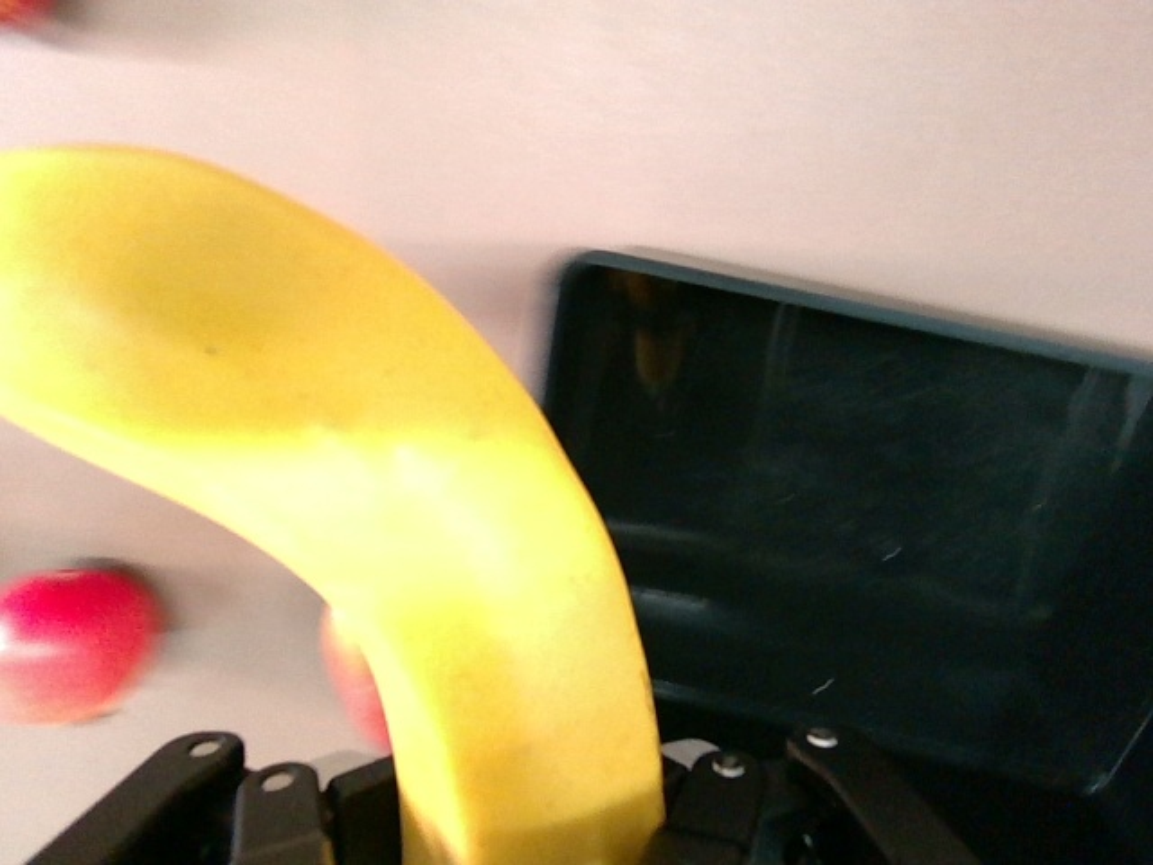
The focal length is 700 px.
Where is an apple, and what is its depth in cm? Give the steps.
Position in the image: (81, 626)
Edge pixels: (81, 568), (81, 719)
Size in pixels = 719 − 568 = 151 px
Physical size ≈ 7.6 cm
Depth = focal length × physical size ÷ size in pixels = 700 × 7.6 ÷ 151 = 35.2 cm
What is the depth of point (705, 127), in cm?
26.9
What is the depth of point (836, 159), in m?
0.268
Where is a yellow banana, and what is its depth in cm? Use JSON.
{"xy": [206, 341], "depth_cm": 9.1}
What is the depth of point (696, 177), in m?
0.276
